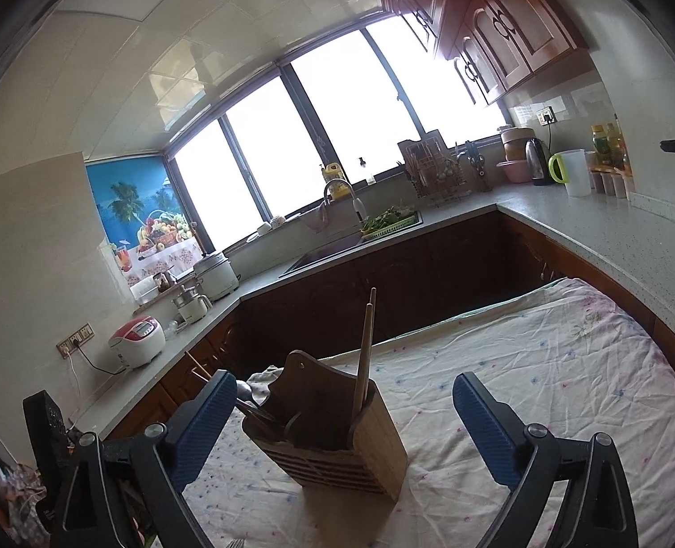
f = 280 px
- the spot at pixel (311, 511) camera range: 24 cm.
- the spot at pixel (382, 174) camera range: 170 cm.
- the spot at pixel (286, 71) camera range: 164 cm.
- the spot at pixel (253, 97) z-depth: 179 cm.
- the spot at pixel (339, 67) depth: 158 cm.
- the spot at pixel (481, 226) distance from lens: 106 cm.
